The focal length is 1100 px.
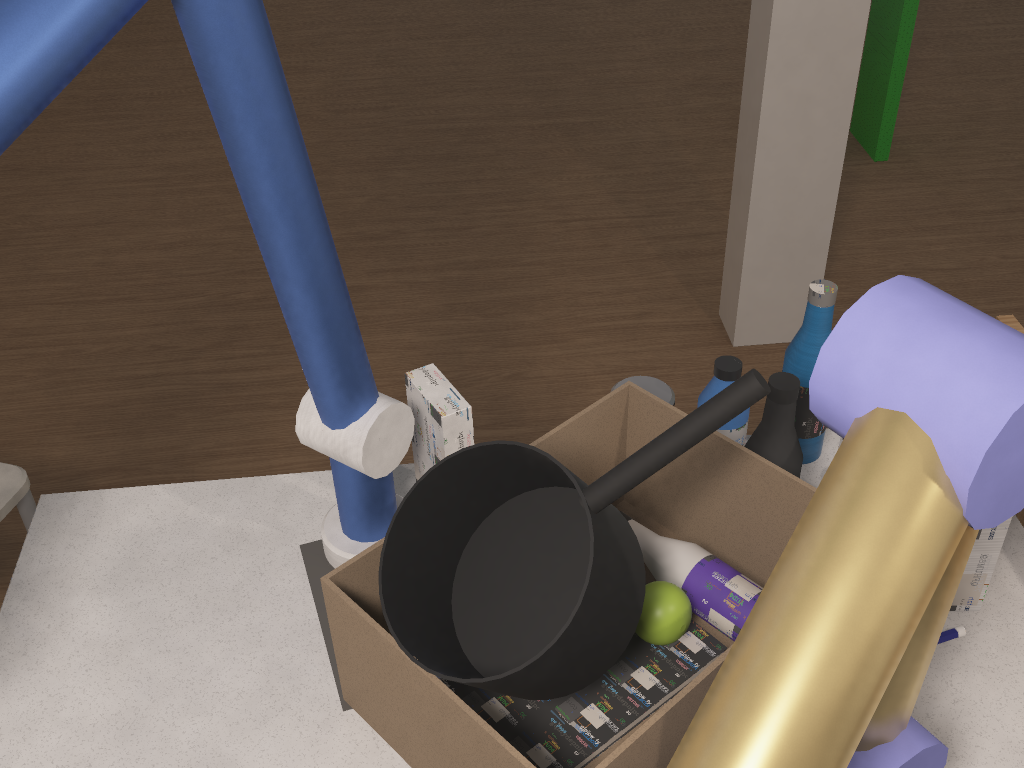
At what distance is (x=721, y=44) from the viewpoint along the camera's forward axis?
441.5 cm

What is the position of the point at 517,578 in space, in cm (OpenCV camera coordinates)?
(0.5, 17.6, 99.9)

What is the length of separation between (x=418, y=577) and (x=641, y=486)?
34.4 cm

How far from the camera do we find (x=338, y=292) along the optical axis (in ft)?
3.214

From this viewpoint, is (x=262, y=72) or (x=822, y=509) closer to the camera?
(x=822, y=509)

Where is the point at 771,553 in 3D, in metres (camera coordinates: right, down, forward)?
(0.263, 0.172, 1.117)

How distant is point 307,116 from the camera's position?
3969mm

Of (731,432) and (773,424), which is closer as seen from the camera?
(773,424)

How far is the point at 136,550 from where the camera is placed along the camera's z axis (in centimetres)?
123.2

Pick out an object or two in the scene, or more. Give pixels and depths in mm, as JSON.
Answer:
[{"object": "pot", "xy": [526, 560], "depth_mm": 1001}]

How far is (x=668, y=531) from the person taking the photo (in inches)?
48.33

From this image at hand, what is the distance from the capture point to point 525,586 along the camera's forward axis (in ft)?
3.254

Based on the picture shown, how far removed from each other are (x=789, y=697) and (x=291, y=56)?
426.9 cm

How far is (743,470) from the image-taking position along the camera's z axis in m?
1.093

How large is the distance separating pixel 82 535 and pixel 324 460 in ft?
4.036

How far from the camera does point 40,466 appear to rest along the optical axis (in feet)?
8.172

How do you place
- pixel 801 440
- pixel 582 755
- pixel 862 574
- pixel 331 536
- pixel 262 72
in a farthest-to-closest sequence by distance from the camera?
pixel 801 440
pixel 331 536
pixel 582 755
pixel 262 72
pixel 862 574

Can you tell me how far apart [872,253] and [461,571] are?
241.0 cm
